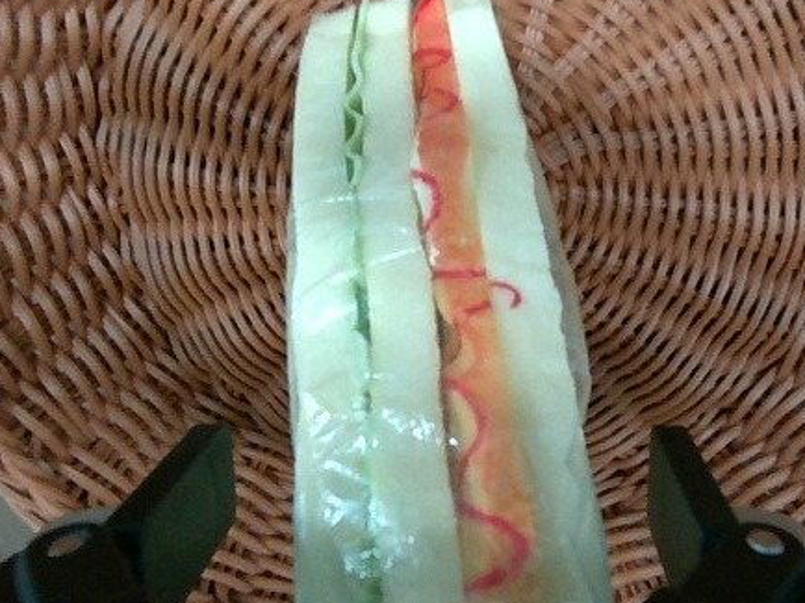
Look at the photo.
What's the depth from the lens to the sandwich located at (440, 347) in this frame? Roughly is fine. 125 mm, roughly.
